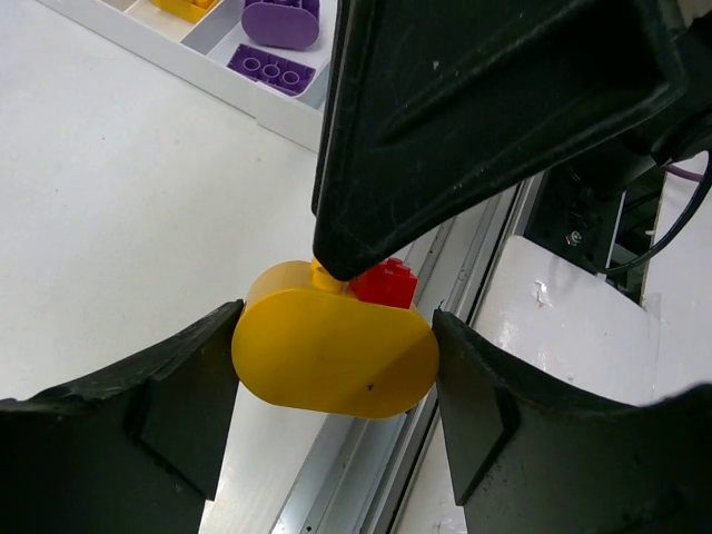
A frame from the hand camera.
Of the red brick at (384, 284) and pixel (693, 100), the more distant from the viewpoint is pixel (693, 100).
